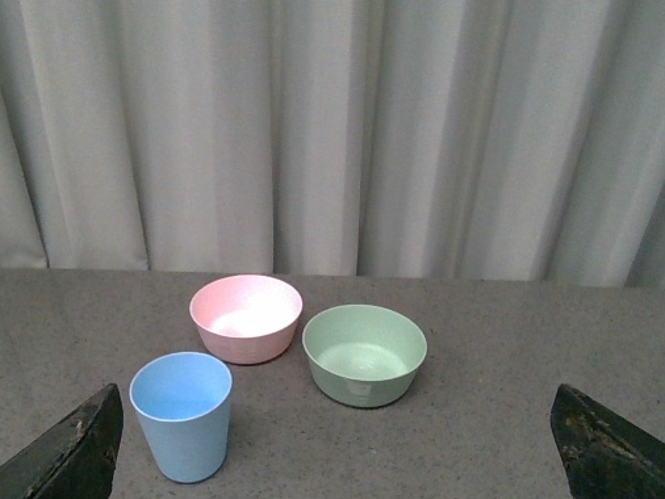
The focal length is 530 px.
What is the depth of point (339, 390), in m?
0.48
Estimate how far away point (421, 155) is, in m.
0.64
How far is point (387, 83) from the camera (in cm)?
61.4
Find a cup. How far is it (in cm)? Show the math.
Pixel: (182, 389)
Endpoints: (181, 352), (181, 482)
Size in the image = 482 - 352 = 130 px
Actual size ≈ 10.2 cm
Depth = focal length × actual size / size in the image = 530 × 10.2 / 130 = 41.6 cm
